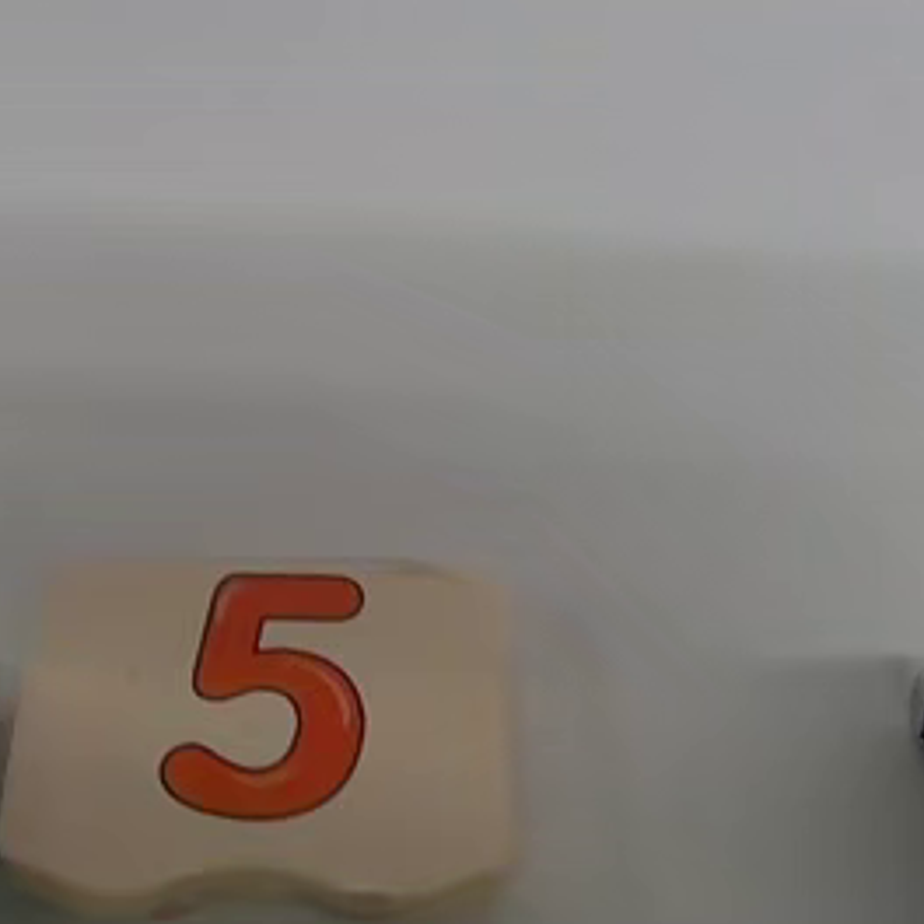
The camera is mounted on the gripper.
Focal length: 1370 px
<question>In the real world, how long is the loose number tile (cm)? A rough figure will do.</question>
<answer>4cm.</answer>
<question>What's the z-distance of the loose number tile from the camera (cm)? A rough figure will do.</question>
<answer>10cm.</answer>
